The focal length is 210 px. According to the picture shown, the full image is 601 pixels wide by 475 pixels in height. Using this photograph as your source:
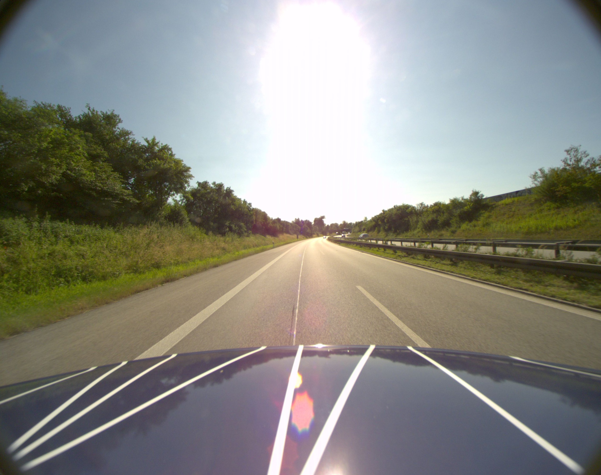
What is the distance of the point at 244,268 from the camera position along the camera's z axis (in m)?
11.8

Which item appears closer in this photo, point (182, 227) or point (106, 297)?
point (106, 297)

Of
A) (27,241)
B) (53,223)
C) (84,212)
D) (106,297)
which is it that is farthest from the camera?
(84,212)

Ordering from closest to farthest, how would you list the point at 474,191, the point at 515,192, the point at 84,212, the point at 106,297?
1. the point at 106,297
2. the point at 84,212
3. the point at 515,192
4. the point at 474,191

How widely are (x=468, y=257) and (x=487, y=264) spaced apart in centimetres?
73

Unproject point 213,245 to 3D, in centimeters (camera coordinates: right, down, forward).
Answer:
(-833, 53, 1997)

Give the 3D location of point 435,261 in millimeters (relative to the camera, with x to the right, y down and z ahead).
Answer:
(6503, 1044, 10249)

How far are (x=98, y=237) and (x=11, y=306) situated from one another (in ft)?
19.7

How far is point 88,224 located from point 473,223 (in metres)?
43.0

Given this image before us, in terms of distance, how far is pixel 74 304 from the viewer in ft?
19.0

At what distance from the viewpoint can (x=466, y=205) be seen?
36.6 meters

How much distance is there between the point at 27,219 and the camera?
970cm

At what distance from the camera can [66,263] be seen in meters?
8.17

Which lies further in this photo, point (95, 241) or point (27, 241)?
point (95, 241)

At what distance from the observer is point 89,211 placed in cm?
1227

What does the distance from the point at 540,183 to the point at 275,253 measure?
3168 centimetres

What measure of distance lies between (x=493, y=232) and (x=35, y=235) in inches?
1544

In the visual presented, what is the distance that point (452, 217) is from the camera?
120 ft

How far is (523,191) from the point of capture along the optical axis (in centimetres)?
2956

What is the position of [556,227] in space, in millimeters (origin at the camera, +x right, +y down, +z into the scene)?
(24046, -1170, 19884)

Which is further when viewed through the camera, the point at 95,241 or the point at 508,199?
the point at 508,199

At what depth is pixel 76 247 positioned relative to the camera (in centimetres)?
922

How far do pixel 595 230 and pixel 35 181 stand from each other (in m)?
38.6
